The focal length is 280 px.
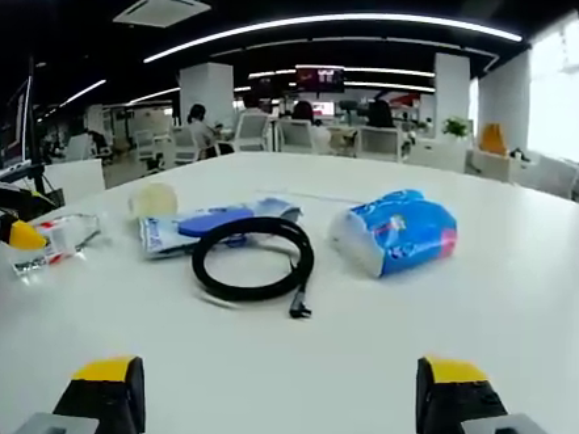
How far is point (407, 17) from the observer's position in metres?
3.09

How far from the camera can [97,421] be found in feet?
0.16

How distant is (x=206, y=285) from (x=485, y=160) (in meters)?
3.61

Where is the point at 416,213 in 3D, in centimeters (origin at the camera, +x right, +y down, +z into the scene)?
(14.8, -0.7, 30.0)

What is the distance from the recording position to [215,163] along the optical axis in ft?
3.27

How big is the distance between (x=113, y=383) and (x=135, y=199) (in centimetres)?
38.3

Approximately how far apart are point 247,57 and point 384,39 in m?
2.77

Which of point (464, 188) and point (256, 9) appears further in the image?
point (256, 9)

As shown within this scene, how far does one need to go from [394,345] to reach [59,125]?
258.77 inches

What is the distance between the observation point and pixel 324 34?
420.0 centimetres

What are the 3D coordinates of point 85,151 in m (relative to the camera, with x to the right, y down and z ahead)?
(-2.124, -0.748, 2.301)

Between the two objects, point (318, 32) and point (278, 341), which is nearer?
point (278, 341)

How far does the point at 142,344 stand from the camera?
17.4 cm

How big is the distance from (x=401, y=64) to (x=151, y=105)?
201.63 inches

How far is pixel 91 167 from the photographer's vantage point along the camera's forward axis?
1.92 metres

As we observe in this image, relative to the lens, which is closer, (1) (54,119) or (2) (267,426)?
(2) (267,426)

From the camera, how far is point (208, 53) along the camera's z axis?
15.574 ft

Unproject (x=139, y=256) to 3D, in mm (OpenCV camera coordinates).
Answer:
(-188, 47, 311)

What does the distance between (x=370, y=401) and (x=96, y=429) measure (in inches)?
5.75

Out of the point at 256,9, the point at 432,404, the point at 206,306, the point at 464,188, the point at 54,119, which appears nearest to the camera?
the point at 432,404

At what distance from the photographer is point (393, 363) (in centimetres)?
16.2

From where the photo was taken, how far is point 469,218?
432 millimetres

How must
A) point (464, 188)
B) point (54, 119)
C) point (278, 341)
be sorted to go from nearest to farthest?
point (278, 341)
point (464, 188)
point (54, 119)
